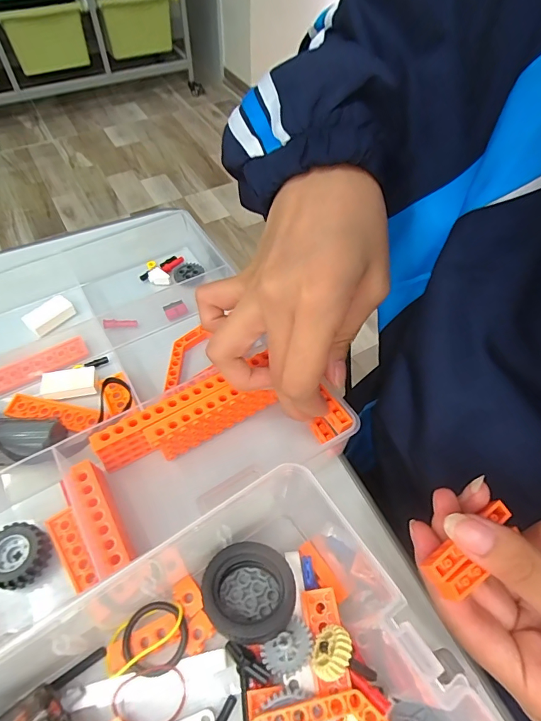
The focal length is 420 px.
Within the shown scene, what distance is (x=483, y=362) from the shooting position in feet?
0.802

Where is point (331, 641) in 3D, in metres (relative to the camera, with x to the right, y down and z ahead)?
(0.027, 0.122, 0.181)

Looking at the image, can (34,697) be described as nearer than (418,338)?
Yes

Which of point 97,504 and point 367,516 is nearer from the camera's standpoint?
point 97,504

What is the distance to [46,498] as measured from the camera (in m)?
0.242

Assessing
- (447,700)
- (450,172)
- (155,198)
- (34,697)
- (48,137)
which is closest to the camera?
(447,700)

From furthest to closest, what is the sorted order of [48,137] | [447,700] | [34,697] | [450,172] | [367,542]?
1. [48,137]
2. [450,172]
3. [367,542]
4. [34,697]
5. [447,700]

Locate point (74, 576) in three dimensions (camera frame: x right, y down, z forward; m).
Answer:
(-0.100, 0.110, 0.212)

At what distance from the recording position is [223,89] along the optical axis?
1.874 m

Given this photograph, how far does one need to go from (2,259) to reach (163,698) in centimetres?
34.7

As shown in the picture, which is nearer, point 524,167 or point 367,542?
point 524,167

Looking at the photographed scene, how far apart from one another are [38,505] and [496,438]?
0.272 metres

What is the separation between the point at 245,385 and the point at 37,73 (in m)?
1.979

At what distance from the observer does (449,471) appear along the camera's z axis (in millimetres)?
265

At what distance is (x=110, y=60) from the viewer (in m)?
1.701

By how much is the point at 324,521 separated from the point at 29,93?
1.989 m

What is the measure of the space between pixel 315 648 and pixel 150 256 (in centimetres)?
30.7

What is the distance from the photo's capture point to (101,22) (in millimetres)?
1562

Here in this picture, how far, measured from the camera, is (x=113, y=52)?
1670 mm

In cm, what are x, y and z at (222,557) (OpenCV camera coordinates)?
(-2.3, 9.4, 20.0)

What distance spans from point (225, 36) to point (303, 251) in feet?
5.349

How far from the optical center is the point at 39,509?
240 millimetres

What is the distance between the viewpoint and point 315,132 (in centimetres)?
21.4
